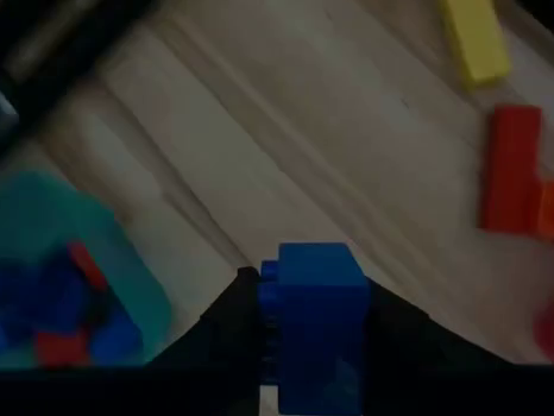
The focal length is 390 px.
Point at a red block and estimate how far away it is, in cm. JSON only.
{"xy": [512, 184], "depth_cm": 22.7}
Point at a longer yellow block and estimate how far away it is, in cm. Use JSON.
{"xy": [473, 29], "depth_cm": 23.3}
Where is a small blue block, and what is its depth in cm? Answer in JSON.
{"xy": [117, 338], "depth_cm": 22.2}
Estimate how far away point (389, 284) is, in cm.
24.6
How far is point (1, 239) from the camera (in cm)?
26.8
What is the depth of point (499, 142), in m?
0.229
